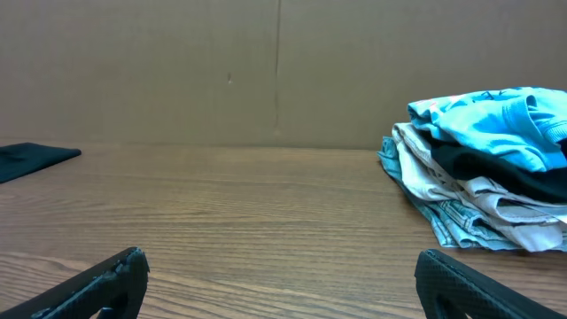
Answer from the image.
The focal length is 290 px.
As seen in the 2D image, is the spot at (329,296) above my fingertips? No.
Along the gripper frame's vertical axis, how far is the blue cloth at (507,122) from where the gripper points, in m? It's 0.021 m down.
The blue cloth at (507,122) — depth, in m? Depth: 0.307 m.
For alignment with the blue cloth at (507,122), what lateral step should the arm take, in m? Best guess: 0.242 m to the right.
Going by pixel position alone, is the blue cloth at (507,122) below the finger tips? No.
